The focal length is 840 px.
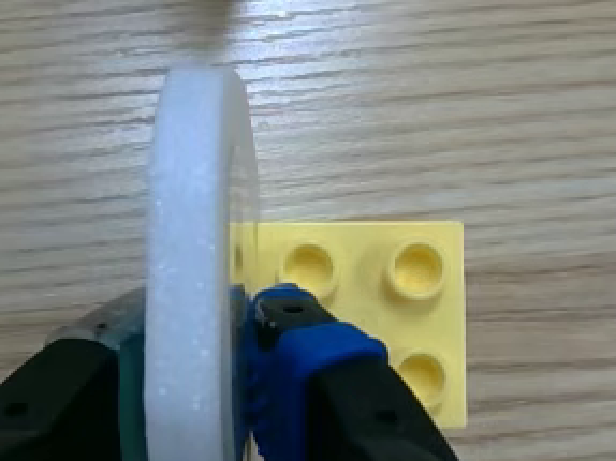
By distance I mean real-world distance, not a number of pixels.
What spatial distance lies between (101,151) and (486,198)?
7.5 centimetres

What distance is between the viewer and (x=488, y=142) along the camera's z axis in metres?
0.169

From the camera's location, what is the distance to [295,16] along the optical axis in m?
0.170

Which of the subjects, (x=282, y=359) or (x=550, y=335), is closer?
(x=282, y=359)

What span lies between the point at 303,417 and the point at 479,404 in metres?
0.071

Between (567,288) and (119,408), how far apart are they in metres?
0.101

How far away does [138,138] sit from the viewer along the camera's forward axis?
161 millimetres

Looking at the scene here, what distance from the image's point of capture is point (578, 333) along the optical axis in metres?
0.163

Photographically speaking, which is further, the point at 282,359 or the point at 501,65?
the point at 501,65

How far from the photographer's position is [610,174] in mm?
171

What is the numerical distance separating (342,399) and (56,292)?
3.26 inches

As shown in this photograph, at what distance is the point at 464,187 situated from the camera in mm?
166

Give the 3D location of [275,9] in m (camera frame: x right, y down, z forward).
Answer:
(-0.006, -0.043, 0.169)

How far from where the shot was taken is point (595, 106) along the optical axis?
6.84 inches

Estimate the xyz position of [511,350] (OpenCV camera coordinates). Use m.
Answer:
(0.039, 0.023, 0.161)

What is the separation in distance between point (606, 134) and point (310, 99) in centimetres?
6.1

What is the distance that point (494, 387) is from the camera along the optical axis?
6.25 inches

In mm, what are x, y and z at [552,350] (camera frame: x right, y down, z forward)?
(47, 23, 162)

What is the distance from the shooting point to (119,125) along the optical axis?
161 mm
